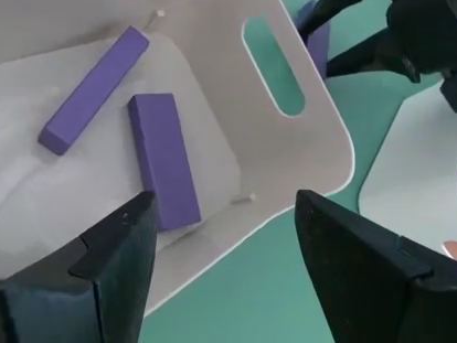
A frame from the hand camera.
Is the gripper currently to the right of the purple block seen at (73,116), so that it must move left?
yes

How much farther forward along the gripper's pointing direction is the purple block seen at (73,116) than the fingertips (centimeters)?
The purple block seen at (73,116) is 6.1 centimeters ahead.

